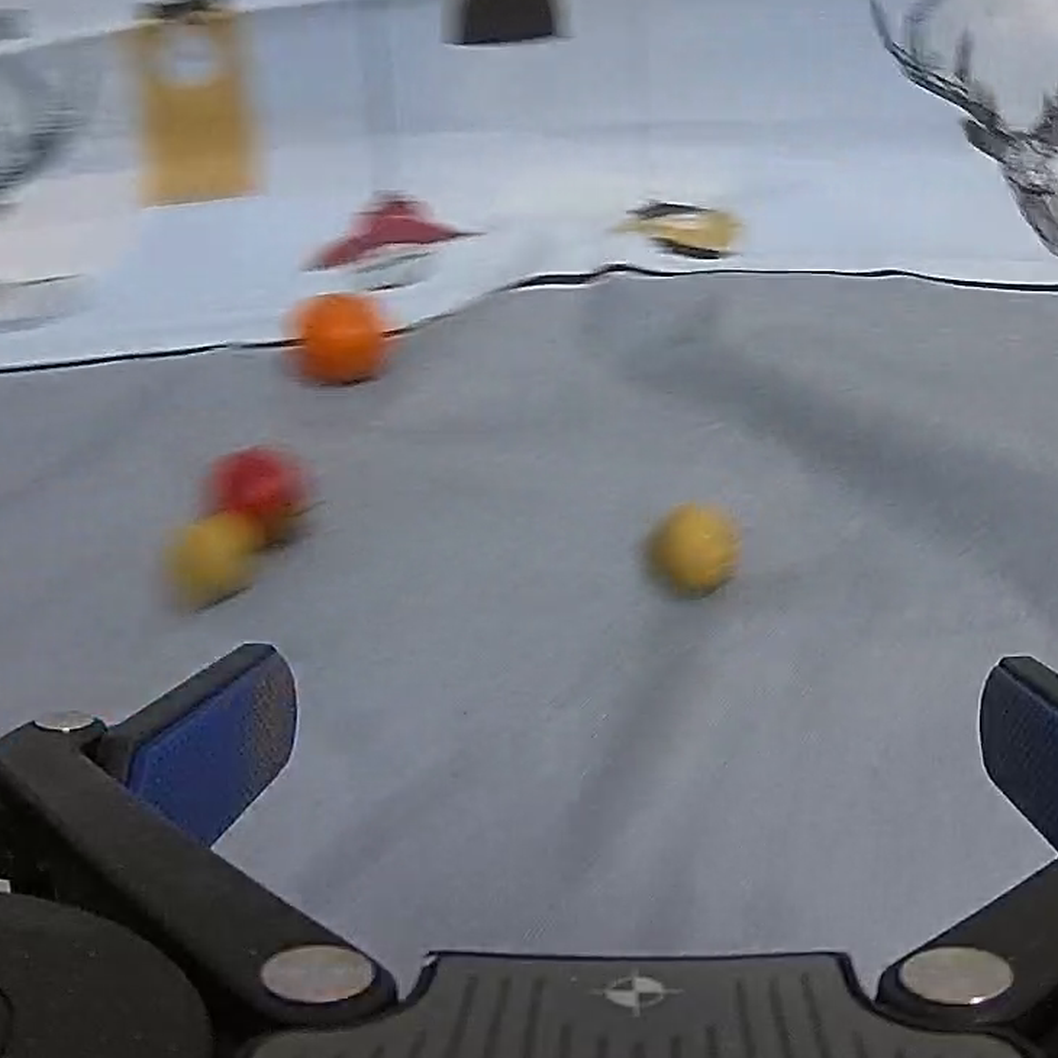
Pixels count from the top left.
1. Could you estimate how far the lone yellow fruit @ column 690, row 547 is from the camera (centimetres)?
about 32.6 centimetres
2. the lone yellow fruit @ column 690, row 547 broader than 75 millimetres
nope
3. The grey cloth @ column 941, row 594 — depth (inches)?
about 12.8 inches
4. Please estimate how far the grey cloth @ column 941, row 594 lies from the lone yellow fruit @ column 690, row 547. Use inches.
about 3.1 inches
